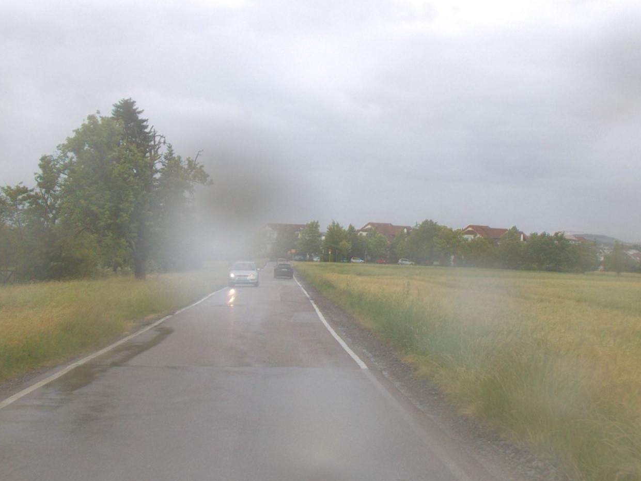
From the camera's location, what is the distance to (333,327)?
19738mm

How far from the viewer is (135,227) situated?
43749mm

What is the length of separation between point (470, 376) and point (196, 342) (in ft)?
26.2

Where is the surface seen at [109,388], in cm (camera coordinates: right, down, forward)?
(-263, 176, 1037)

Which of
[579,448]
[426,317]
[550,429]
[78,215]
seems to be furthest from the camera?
[78,215]

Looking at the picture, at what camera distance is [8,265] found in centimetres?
6144

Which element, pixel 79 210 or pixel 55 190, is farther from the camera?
pixel 55 190

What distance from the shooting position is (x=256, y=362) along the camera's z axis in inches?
516

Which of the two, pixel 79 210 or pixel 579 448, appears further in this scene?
pixel 79 210

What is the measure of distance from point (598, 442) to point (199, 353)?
8.98 meters

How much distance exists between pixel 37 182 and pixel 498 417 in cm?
5040

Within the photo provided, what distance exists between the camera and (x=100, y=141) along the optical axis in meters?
45.0

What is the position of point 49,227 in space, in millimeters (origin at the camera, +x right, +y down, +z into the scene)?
(-17566, -786, 54187)

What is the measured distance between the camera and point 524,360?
339 inches

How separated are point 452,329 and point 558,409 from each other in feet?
15.6

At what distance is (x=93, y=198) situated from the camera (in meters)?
43.5

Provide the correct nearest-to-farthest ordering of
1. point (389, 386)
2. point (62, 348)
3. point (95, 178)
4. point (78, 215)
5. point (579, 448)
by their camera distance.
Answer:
point (579, 448) < point (389, 386) < point (62, 348) < point (78, 215) < point (95, 178)

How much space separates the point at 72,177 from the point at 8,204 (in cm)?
1000

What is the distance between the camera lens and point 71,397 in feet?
31.6

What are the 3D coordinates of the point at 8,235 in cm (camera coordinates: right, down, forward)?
(-1937, -26, 5187)

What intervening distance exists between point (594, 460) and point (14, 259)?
1984 inches

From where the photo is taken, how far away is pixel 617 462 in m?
5.79

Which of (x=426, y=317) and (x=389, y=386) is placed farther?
(x=426, y=317)
